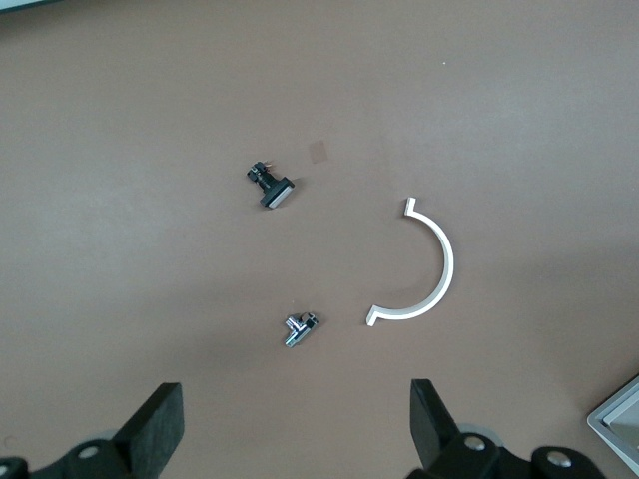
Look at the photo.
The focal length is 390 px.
**Depth of pixel (177, 239) from the viewer? Roughly is fine.**
58 cm or so.

**What's the camera depth reading for pixel (160, 311)? Roughly is fine.**
Looks like 60 cm.

**What depth would a depth sensor at the camera report for pixel (481, 195)? Roughly is fine.**
It's roughly 55 cm from the lens.

